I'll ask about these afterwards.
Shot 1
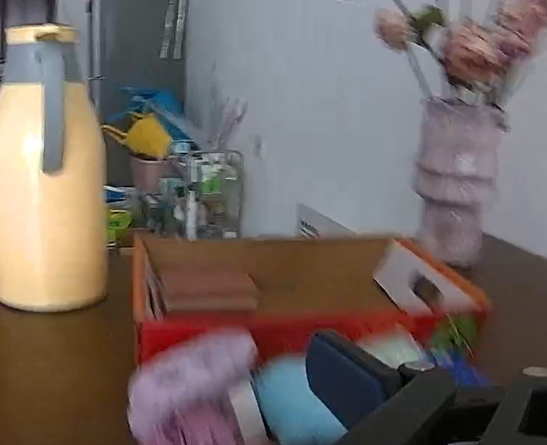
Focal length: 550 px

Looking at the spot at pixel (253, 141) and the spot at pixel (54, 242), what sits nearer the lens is the spot at pixel (54, 242).
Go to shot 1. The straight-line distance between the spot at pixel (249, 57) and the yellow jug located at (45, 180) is 179 cm.
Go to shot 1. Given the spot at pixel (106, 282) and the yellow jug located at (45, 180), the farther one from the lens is the spot at pixel (106, 282).
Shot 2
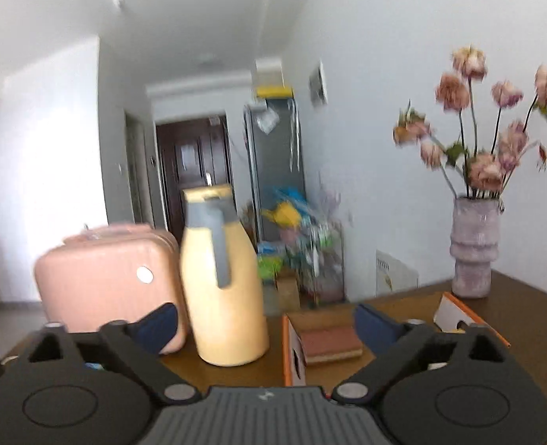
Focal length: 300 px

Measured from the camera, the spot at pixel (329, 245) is 205 cm away.
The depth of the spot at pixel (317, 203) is 275 cm.
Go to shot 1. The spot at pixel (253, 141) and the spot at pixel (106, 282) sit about 164 cm from each other.
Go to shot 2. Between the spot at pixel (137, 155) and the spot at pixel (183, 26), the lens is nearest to the spot at pixel (183, 26).
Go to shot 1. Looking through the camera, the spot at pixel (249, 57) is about 218 cm away.
